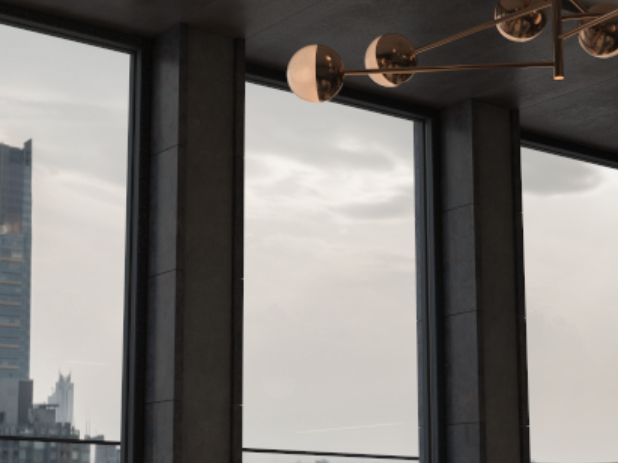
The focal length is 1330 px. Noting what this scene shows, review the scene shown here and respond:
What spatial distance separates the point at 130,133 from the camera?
253 inches

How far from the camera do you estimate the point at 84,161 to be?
6234mm

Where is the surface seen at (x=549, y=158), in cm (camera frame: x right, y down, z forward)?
(147, -44, 826)

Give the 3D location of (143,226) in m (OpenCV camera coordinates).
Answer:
(-0.79, -0.02, 6.32)

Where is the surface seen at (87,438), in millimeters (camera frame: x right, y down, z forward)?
(-1009, 944, 5984)

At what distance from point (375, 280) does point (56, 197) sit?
1934 millimetres

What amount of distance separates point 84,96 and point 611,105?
3.09m

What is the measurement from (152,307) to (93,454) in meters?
0.74

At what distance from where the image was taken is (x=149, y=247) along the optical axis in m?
6.31

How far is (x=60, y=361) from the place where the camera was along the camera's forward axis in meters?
5.97

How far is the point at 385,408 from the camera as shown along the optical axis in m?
7.11

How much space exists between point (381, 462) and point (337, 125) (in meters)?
1.82

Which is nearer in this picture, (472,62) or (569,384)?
(472,62)

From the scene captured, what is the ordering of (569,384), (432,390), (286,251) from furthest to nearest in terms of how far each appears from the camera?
1. (569,384)
2. (432,390)
3. (286,251)

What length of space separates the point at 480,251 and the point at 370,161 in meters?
0.78

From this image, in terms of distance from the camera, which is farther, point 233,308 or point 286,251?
point 286,251

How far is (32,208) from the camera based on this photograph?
19.7ft

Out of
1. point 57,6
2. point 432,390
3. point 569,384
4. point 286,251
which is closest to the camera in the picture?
point 57,6

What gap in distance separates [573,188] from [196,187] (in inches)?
118

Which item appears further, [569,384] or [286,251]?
[569,384]

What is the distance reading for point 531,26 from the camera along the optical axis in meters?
4.90

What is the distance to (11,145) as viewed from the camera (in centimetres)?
601

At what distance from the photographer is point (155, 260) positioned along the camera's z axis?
246 inches
